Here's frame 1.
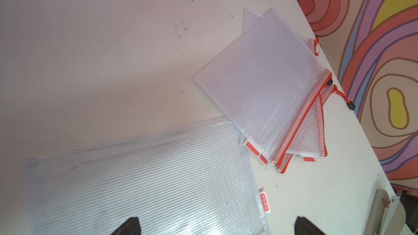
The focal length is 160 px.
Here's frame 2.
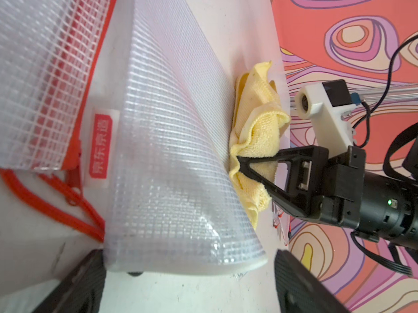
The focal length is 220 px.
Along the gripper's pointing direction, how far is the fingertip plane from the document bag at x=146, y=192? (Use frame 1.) 7.7 cm ahead.
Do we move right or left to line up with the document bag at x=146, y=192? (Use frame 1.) left
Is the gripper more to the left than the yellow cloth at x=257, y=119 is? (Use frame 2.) yep
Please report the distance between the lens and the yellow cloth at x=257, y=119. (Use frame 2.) It's about 21.2 cm away.
